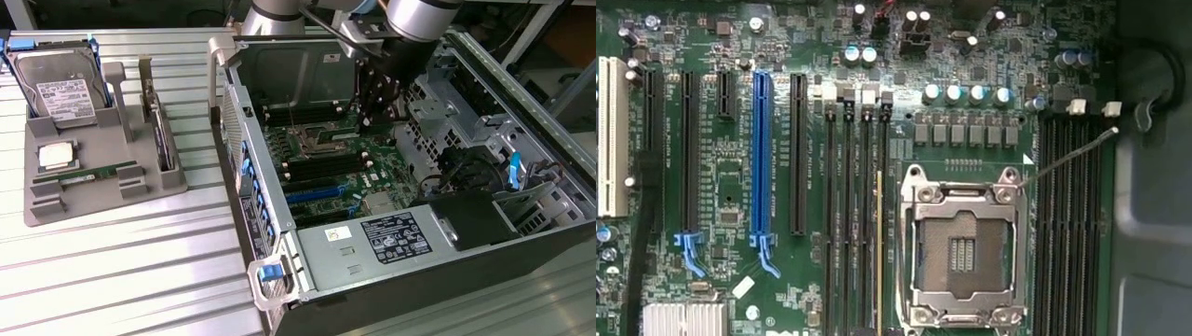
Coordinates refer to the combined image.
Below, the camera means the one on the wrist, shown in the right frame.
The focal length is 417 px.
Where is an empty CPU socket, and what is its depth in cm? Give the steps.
Position in the image: (961, 251)
Opposite edges: (960, 328), (964, 183)
Apparent size = √((964 − 960)² + (328 − 183)²) = 145 px
Physical size ≈ 8.4 cm
Depth = focal length × physical size / apparent size = 417 × 8.4 / 145 = 24.2 cm
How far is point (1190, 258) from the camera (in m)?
0.197
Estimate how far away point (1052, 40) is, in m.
0.243
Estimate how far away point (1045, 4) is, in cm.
24.2
